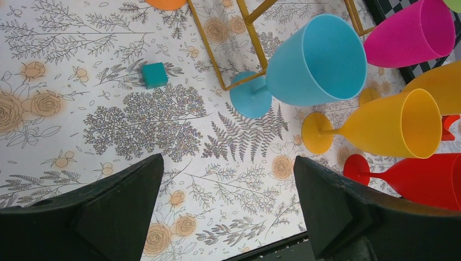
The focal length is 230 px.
Need to know the nearer one: the small teal cube seen at (154, 75) or the cloth seen at (227, 160). -> small teal cube
Could a parallel gripper set to 2in close around the small teal cube seen at (154, 75)? (Y/N) -> Y
